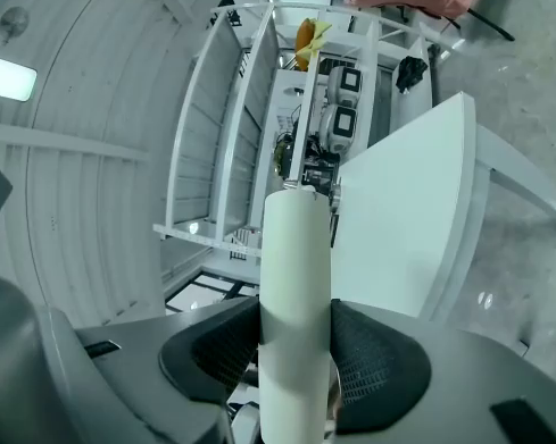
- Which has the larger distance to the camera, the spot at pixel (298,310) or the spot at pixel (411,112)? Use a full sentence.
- Comparing the spot at pixel (411,112) and the spot at pixel (298,310), the more distant object is the spot at pixel (411,112).
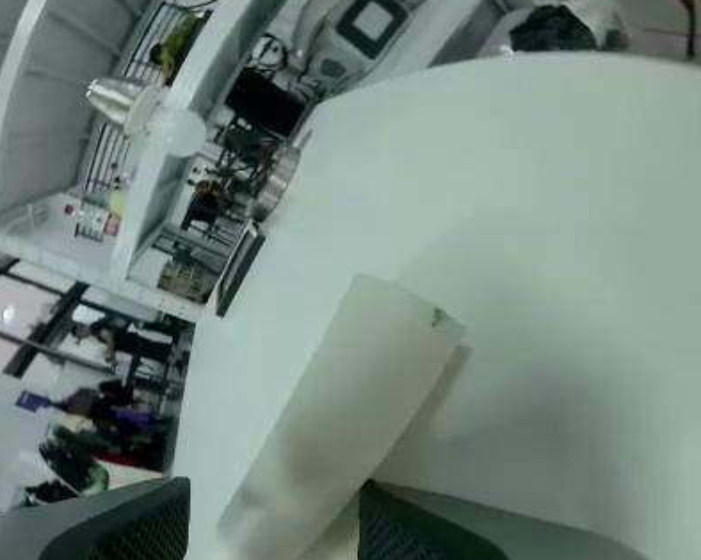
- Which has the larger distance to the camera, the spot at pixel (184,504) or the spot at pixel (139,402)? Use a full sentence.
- Comparing the spot at pixel (139,402) and the spot at pixel (184,504), the more distant object is the spot at pixel (139,402).
